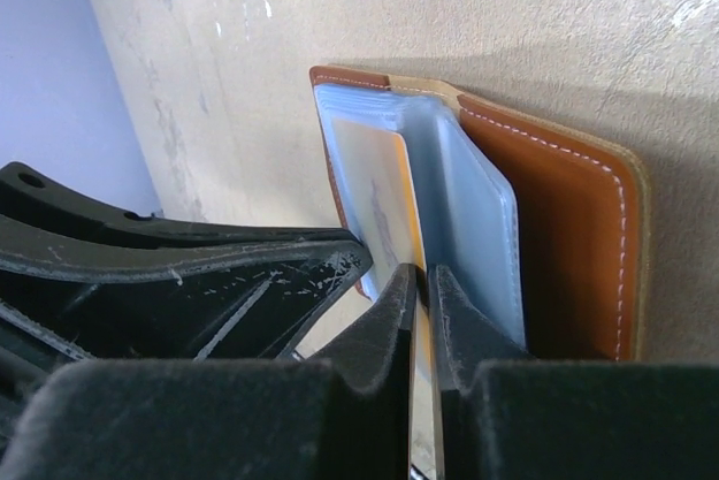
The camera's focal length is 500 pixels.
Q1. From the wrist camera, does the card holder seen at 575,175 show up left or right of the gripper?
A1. right

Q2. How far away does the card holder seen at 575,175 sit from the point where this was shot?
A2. about 108mm

